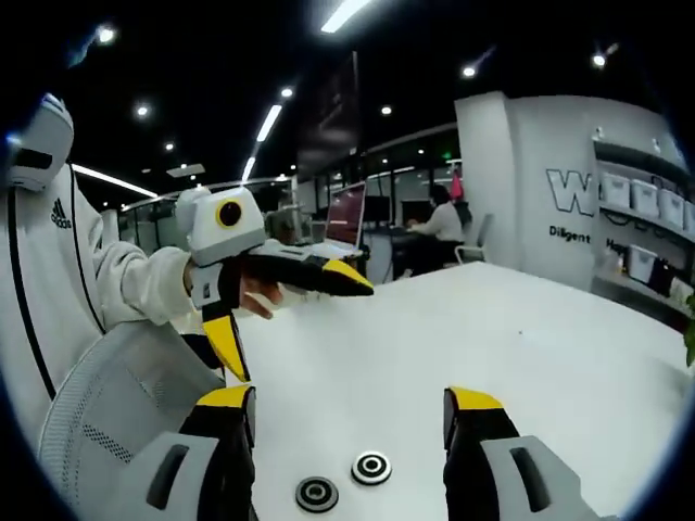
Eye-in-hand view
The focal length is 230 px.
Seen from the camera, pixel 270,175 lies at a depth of 5.10 m.
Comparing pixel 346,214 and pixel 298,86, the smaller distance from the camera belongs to pixel 346,214.
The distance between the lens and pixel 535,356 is 0.32 m.
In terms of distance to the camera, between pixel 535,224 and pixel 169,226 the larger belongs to pixel 169,226.
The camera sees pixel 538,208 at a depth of 1.63 m.
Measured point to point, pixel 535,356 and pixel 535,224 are 2.11 m apart.
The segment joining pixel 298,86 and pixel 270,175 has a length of 3.38 m.
